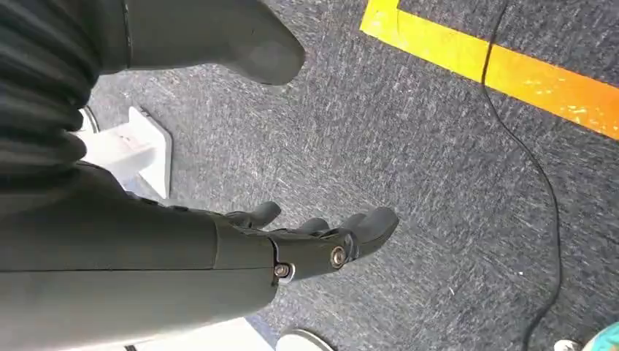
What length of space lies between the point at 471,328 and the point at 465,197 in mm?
290

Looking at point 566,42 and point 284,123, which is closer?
point 566,42

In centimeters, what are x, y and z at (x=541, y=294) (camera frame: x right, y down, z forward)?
(39.7, 19.9, 53.5)

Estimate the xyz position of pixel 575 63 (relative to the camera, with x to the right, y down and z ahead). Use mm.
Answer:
(356, -152, 419)

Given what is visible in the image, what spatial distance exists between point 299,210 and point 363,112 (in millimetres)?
325

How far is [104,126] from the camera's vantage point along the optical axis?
133.6 centimetres

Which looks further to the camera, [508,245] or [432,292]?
[432,292]

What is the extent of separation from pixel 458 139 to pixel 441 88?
0.091 meters

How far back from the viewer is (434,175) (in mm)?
585

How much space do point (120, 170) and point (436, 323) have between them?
104.5 centimetres

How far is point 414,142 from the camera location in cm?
59.0

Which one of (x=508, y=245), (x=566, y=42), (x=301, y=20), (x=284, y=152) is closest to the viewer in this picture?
(x=566, y=42)

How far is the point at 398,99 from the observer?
582 millimetres

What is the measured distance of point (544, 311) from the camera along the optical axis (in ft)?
1.777

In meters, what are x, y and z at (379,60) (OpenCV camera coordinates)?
(0.129, -0.216, 0.580)

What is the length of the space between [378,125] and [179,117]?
67.5 cm

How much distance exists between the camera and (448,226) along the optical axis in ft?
1.972

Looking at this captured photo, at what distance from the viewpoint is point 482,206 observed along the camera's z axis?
551 mm

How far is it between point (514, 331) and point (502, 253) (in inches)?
6.46

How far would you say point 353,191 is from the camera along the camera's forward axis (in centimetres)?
71.1

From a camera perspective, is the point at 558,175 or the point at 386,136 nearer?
the point at 558,175

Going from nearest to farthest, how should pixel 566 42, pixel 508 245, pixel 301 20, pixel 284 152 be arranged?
pixel 566 42 < pixel 508 245 < pixel 301 20 < pixel 284 152

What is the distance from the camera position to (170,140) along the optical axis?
1077 mm
